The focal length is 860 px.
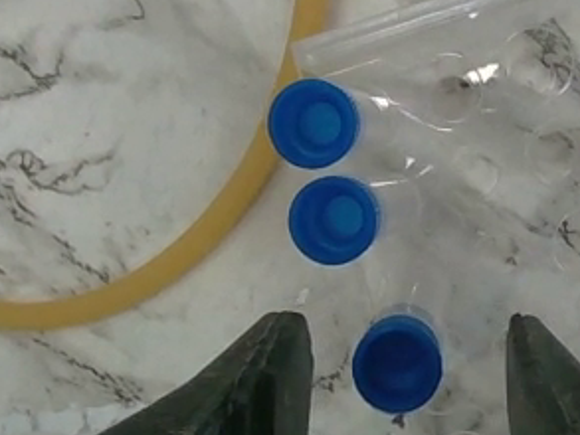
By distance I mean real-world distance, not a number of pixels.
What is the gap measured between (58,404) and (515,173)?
131 mm

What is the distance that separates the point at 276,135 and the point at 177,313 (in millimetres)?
108

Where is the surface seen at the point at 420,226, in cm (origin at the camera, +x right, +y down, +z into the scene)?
(3.2, 0.2, 20.7)

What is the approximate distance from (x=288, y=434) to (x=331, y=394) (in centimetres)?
9.2

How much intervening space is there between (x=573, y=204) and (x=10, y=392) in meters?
0.151

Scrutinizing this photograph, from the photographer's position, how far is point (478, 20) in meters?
0.198

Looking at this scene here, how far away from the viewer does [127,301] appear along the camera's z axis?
0.224 meters

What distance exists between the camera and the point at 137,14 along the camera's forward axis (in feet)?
0.721

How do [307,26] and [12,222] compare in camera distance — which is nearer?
[307,26]

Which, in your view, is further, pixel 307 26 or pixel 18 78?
pixel 18 78

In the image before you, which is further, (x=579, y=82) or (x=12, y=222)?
(x=12, y=222)

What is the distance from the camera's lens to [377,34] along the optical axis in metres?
0.202

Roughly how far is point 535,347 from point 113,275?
0.133 meters

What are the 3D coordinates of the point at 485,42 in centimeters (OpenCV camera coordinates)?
(4.7, -4.2, 20.0)

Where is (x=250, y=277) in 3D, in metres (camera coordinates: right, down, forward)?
(-0.009, 0.015, 0.218)

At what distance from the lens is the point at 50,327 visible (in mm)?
230

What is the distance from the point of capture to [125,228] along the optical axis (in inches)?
8.84

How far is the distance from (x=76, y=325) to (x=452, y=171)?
0.103 m

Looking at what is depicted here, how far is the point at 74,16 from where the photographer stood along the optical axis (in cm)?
22.3

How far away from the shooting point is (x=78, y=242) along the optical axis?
22.8 cm

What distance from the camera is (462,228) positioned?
8.06 inches
